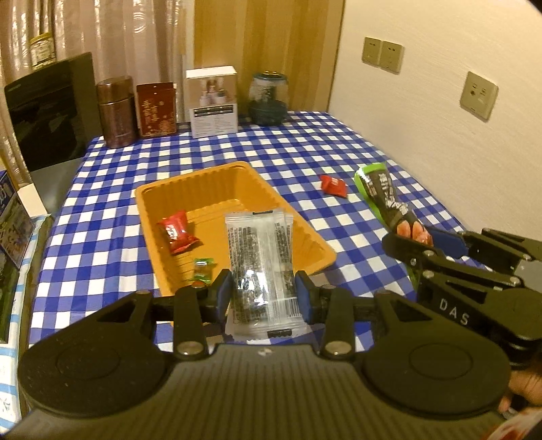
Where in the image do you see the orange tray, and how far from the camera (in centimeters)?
(176,190), 42.4 centimeters

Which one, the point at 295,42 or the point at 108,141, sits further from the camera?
the point at 295,42

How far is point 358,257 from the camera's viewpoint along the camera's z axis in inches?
15.51

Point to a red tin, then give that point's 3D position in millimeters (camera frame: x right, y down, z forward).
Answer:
[157,108], at (-298, -294, 618)

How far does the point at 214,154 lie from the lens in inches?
24.31

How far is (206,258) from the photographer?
0.36 m

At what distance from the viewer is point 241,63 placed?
2.305 ft

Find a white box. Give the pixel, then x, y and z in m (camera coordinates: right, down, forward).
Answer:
[212, 100], at (-0.138, -0.308, 0.627)

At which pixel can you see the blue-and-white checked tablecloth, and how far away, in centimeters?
[305,142], 69.7 centimeters

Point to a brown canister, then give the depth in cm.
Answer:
(116, 112), 56.5 cm

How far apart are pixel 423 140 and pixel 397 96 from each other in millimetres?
153

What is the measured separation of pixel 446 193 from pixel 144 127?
0.83 m

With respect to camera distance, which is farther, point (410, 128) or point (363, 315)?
point (410, 128)

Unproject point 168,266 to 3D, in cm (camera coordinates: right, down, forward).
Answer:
(-12.6, 7.0, 31.1)

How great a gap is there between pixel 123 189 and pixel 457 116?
77.5cm

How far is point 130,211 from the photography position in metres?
0.44

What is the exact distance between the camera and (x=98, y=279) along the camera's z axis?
31.7cm

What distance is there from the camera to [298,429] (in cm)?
3.5

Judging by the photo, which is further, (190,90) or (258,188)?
(190,90)

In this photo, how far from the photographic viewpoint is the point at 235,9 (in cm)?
57.3

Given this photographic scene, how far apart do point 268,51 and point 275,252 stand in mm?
777

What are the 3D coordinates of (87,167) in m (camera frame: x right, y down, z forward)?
(-0.459, -0.121, 0.536)

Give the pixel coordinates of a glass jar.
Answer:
[268,98]
